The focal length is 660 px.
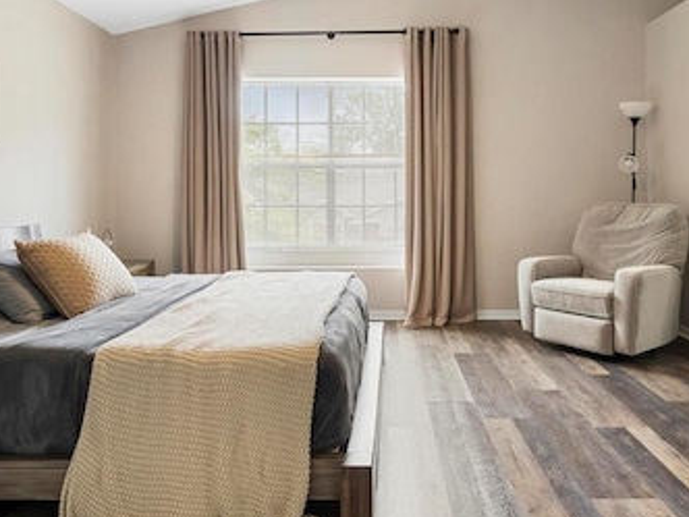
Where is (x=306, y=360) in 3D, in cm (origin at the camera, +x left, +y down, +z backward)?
(12, 31, -210)

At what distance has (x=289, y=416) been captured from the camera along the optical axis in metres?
2.06

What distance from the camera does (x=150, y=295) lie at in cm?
330

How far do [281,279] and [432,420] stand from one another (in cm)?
117

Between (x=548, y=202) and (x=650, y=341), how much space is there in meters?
1.57

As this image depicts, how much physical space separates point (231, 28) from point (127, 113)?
3.65 ft

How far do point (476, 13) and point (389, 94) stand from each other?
0.97 meters

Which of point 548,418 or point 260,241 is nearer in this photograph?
point 548,418

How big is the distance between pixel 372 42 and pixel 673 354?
3254 millimetres

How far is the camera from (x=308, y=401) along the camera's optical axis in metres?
2.07

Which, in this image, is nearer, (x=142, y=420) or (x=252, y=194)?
(x=142, y=420)

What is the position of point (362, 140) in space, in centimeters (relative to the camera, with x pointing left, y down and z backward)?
(-16, -101, -551)

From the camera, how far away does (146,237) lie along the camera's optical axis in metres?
5.54

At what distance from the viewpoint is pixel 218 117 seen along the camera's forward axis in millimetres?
5287

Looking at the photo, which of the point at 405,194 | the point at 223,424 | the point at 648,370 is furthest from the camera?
the point at 405,194

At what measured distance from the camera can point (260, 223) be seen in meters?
5.60

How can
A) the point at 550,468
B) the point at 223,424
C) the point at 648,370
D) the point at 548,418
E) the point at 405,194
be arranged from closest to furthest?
1. the point at 223,424
2. the point at 550,468
3. the point at 548,418
4. the point at 648,370
5. the point at 405,194

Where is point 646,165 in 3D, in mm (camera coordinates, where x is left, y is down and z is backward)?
(-2449, -757, -5130)

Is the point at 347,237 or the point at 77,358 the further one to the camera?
the point at 347,237

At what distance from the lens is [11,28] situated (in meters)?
3.95

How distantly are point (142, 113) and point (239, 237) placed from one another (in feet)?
4.38

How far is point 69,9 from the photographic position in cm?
465

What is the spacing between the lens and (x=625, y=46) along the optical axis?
5.12 m
